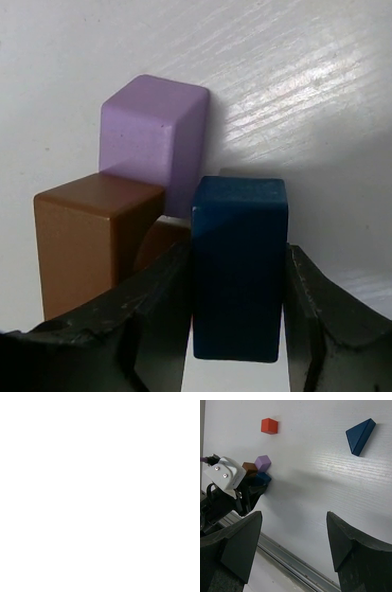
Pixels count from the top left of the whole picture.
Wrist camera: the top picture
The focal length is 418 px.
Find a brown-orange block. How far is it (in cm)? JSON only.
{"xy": [85, 238], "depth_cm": 12.3}
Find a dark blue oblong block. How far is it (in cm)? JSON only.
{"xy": [238, 265], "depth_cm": 13.4}
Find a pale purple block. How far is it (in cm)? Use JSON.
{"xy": [155, 143], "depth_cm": 13.9}
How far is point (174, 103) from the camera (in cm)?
14.4
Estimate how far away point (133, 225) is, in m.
0.13
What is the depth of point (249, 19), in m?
0.14
